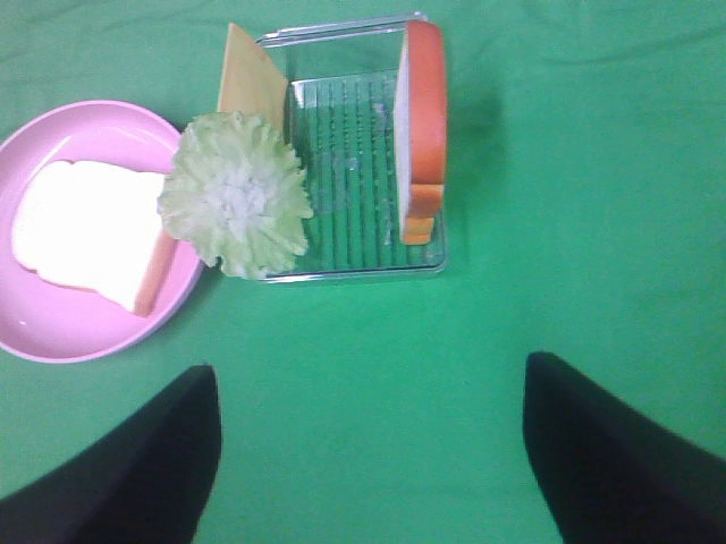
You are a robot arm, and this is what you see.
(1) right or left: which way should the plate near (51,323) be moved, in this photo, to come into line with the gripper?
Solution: Right.
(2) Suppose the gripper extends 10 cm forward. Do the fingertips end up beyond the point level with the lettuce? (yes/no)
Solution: No.
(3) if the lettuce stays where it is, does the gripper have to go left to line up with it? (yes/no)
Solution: Yes.
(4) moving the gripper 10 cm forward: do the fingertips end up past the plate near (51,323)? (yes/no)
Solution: No.
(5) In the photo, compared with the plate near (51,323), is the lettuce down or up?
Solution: Up.
